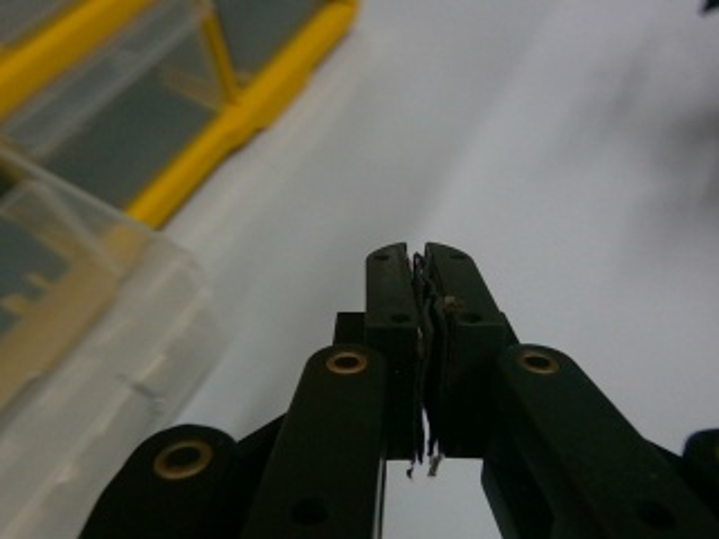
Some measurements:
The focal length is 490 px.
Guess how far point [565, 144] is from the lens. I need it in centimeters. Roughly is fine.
31
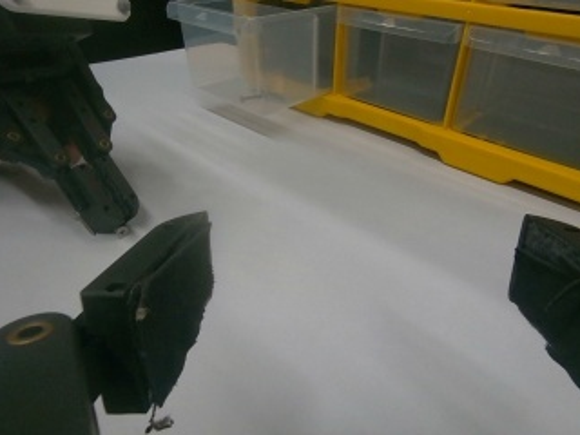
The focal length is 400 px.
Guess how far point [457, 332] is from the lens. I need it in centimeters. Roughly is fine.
18
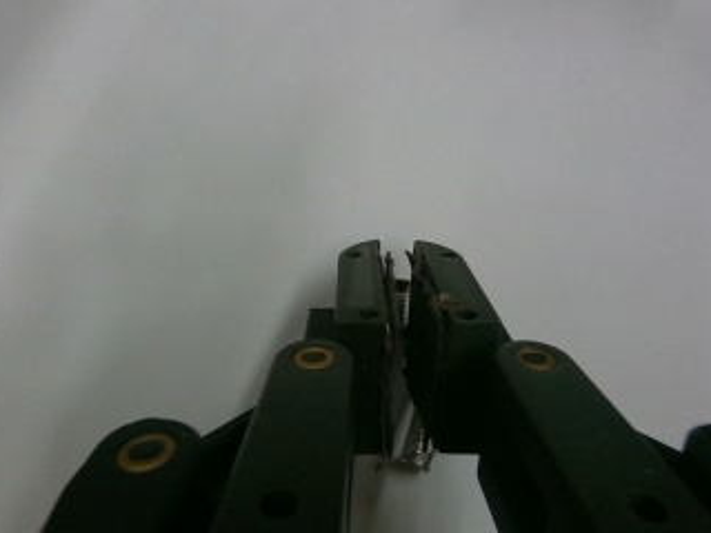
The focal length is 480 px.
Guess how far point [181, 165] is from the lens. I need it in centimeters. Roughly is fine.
12
